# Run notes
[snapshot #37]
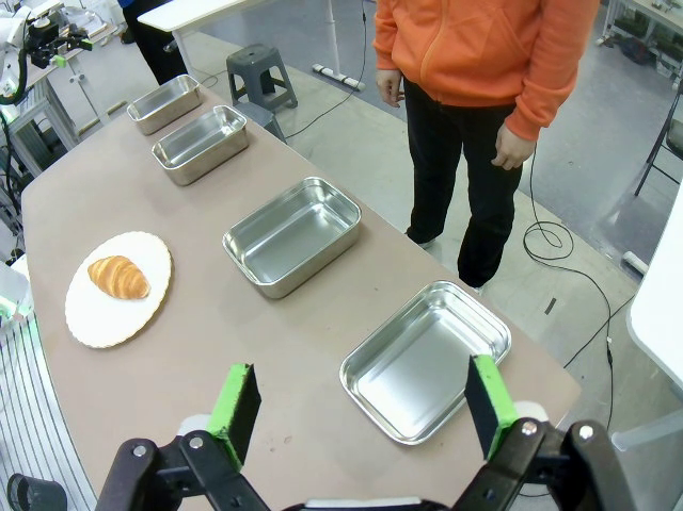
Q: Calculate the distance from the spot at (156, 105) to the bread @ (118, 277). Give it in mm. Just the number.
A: 563
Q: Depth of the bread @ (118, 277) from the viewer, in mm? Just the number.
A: 542
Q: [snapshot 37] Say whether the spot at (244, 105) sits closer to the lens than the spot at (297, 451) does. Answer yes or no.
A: No.
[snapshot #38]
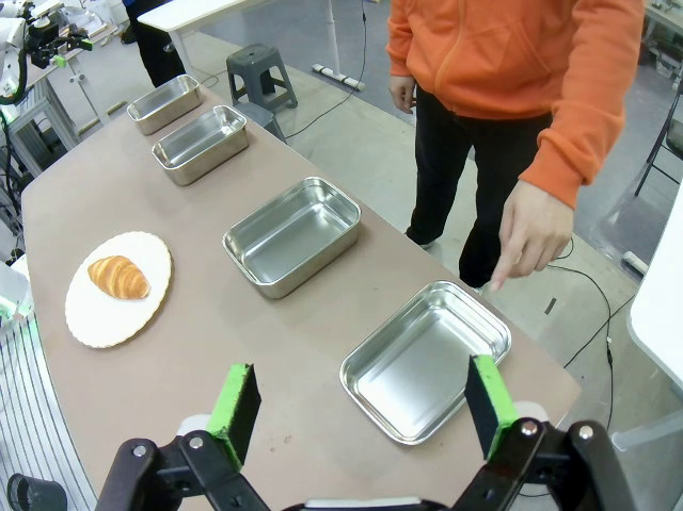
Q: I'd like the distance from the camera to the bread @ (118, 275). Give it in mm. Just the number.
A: 543
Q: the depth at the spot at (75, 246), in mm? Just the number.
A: 646
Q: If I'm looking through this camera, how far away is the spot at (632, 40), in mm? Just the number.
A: 328
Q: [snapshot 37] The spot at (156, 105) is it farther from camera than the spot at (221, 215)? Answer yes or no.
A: Yes.
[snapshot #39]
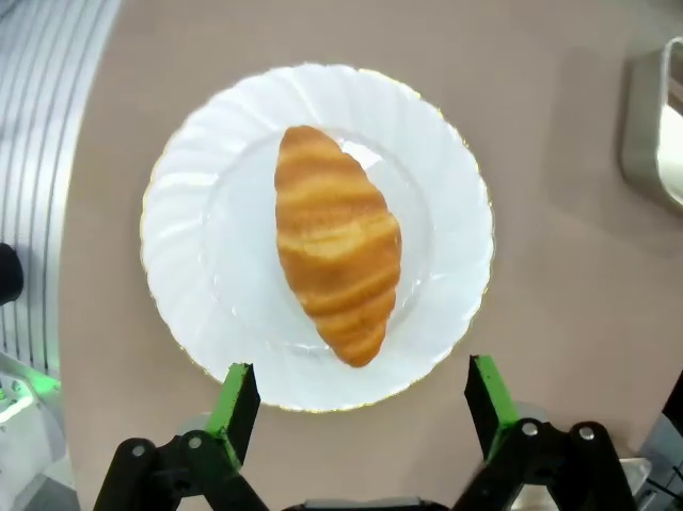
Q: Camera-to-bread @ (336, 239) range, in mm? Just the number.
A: 194
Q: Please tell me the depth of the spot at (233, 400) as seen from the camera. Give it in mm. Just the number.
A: 122
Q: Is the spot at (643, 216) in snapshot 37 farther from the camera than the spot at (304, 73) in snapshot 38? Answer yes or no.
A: No.
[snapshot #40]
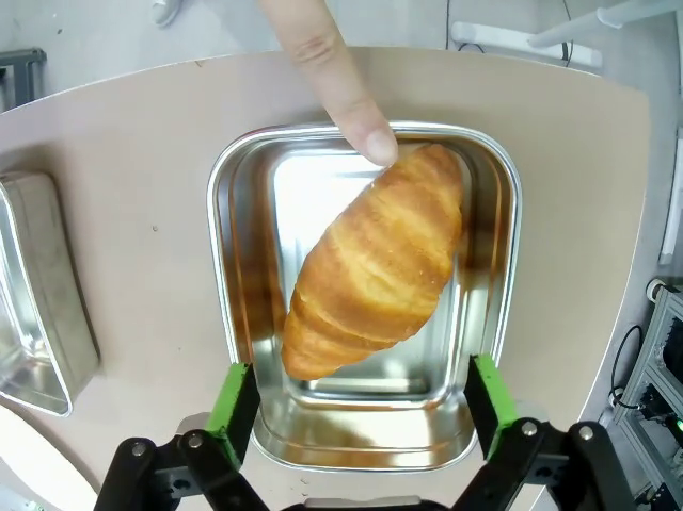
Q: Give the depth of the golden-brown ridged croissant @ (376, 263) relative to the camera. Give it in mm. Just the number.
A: 136
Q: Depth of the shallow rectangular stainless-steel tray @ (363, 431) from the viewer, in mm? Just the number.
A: 223
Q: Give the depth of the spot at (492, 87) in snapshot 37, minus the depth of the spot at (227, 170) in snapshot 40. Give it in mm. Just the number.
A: 511
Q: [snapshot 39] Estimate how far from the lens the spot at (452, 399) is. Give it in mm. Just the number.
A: 271
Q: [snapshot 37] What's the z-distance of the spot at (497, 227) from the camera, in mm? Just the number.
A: 1127
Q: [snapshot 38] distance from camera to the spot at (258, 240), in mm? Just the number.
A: 588
